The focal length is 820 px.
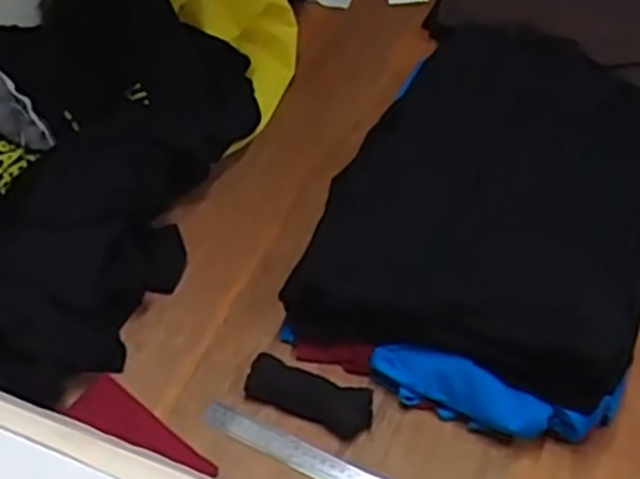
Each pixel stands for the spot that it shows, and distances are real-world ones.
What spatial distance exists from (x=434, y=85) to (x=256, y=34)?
25.5 cm

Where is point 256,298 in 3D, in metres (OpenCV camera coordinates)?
(-0.071, 0.065, 0.913)

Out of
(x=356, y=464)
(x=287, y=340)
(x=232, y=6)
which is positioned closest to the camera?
(x=356, y=464)

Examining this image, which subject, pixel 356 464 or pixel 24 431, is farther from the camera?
pixel 356 464

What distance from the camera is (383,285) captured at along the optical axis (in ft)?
2.626

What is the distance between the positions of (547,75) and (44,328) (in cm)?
68.8

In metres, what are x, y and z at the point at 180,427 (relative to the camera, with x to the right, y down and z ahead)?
(-0.135, 0.183, 0.804)

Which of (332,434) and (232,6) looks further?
(232,6)

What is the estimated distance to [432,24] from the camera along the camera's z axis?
1.210 metres

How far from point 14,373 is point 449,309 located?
0.426 metres

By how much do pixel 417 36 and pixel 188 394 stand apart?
0.687 m

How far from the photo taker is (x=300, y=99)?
3.815 feet

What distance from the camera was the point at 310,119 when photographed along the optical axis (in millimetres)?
1154

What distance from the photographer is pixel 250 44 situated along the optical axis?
1133 mm

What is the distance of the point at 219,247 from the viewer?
962 millimetres

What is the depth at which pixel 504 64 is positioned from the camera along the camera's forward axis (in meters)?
1.069

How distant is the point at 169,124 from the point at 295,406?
39.7cm

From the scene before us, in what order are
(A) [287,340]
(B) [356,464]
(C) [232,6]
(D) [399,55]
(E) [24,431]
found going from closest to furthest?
(E) [24,431] → (B) [356,464] → (A) [287,340] → (C) [232,6] → (D) [399,55]

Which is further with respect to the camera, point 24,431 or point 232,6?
point 232,6

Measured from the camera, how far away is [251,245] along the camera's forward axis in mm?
985

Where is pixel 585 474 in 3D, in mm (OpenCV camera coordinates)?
(254, 225, 792)

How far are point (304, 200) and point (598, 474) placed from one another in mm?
430

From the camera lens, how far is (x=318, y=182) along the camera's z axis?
38.42 inches
